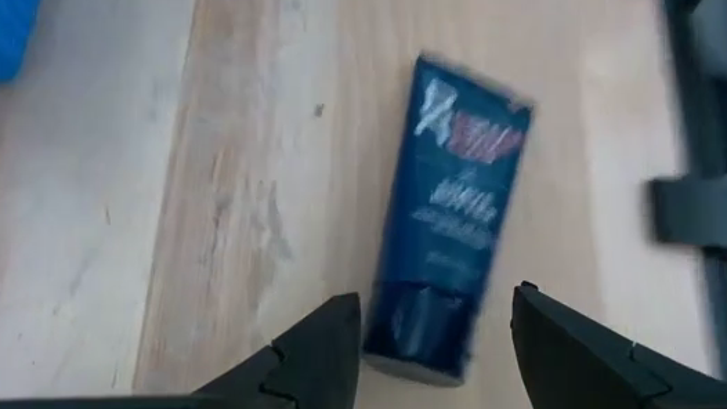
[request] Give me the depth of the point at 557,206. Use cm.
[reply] 15.7
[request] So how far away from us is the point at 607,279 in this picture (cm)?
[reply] 15.3
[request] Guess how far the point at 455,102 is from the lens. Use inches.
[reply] 5.4
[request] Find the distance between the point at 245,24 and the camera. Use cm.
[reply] 15.2
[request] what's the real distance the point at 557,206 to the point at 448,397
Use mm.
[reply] 77
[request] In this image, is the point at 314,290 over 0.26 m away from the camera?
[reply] No.
